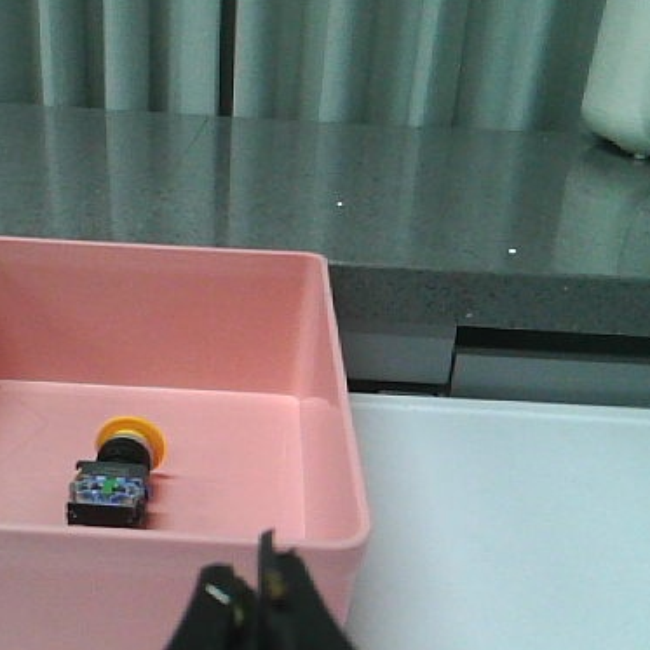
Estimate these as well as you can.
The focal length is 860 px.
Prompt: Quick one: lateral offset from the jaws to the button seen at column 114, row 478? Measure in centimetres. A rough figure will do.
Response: left: 7

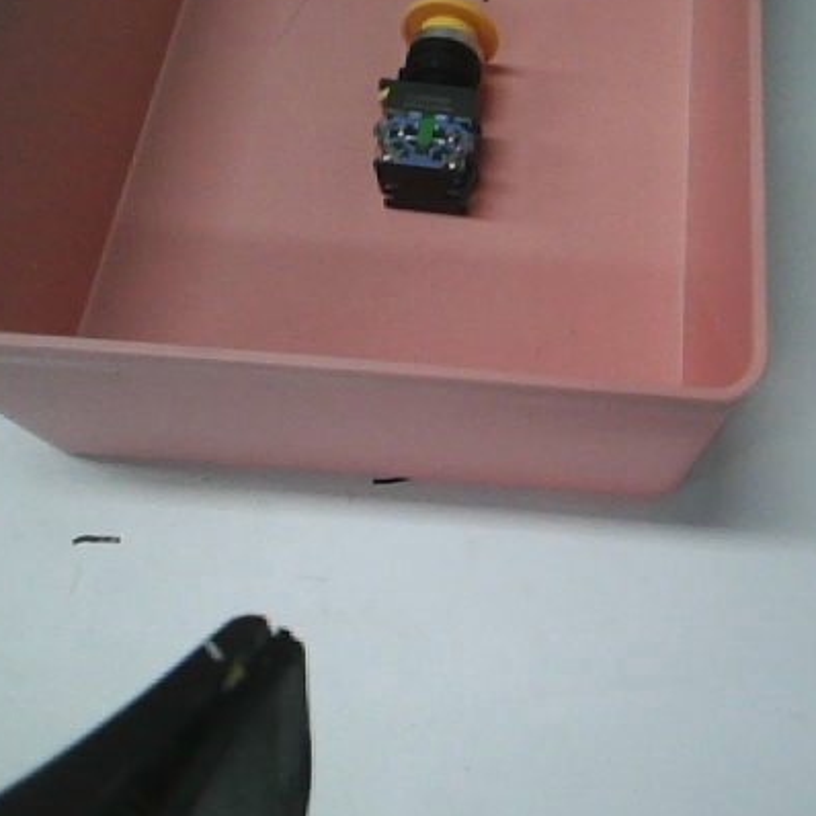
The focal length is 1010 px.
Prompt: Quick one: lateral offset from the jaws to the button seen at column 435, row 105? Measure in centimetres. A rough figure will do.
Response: left: 5

